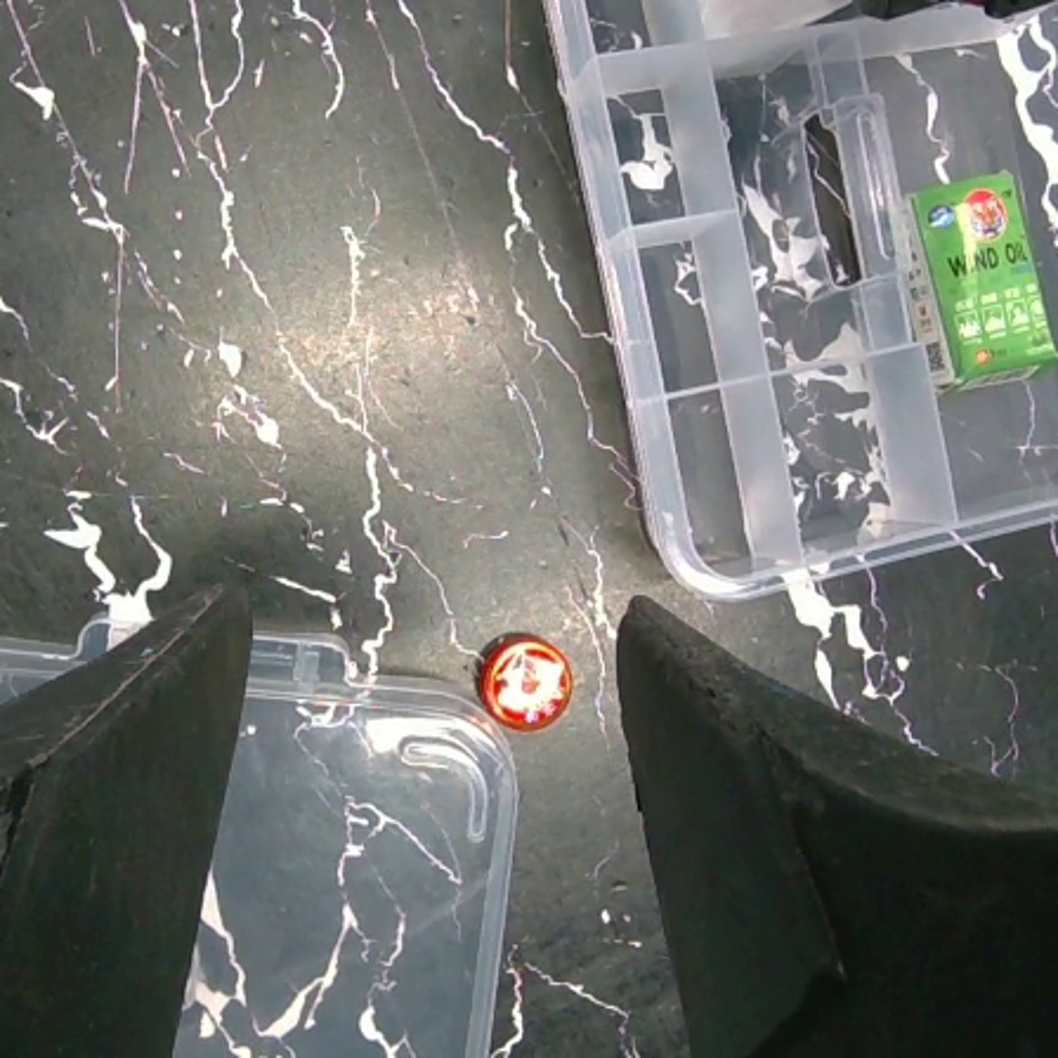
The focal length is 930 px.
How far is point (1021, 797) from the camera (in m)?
0.071
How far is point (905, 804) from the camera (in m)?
0.067
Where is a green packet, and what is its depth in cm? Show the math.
Pixel: (971, 277)
Endpoints: (946, 186), (998, 382)
Apparent size = sqrt((998 - 946)^2 + (382 - 186)^2) = 203 px
Actual size ≈ 5.8 cm
Depth = focal length * actual size / apparent size = 930 * 5.8 / 203 = 26.6 cm
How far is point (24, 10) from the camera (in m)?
0.239
